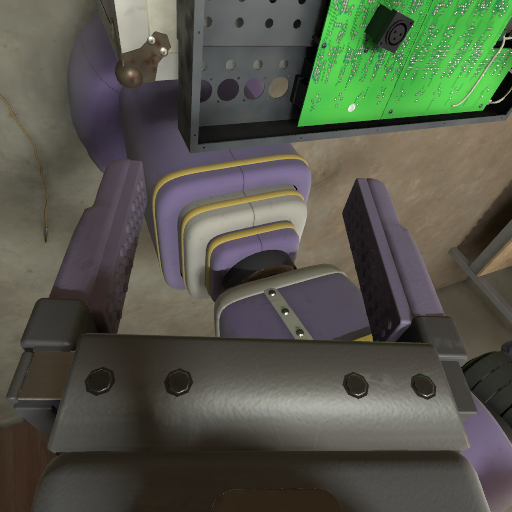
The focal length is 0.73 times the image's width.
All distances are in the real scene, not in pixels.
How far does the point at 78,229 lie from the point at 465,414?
0.099 metres

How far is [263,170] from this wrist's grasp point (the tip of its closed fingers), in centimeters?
44.8

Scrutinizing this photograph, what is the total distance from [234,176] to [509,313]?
2246 mm

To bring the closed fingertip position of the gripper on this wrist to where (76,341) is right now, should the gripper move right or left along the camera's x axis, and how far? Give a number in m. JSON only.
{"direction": "left", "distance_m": 0.034}

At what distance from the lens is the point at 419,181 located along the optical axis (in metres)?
1.704

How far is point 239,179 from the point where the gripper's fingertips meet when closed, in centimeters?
43.3

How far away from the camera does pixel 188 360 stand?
0.067 m

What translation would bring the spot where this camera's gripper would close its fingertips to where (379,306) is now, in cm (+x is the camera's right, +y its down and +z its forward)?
(3.6, 3.7, -2.5)

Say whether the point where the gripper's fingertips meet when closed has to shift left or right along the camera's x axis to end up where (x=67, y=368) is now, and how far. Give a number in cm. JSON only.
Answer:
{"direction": "left", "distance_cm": 3.4}

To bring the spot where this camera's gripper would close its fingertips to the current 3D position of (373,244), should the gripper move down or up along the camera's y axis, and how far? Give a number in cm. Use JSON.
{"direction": "down", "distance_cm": 2.0}

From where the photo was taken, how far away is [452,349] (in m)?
0.086

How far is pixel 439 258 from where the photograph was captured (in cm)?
251.0

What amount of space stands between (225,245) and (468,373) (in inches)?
13.21

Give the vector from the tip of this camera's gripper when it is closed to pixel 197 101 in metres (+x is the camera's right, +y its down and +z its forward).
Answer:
(-0.050, -0.114, 0.206)

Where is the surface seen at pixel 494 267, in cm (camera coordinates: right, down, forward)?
(144.9, 7.0, 229.5)

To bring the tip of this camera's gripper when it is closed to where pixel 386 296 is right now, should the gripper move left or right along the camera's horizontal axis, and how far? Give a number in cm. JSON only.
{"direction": "right", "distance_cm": 3.6}

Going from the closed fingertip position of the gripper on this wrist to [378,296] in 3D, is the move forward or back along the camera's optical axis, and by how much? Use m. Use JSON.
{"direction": "back", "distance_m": 0.026}

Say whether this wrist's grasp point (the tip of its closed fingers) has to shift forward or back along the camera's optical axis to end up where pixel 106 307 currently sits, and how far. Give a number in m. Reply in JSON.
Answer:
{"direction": "back", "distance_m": 0.042}

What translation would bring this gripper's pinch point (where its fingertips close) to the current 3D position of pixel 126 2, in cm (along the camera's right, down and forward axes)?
(-10.2, -18.1, 17.5)

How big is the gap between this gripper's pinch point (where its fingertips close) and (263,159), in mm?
464
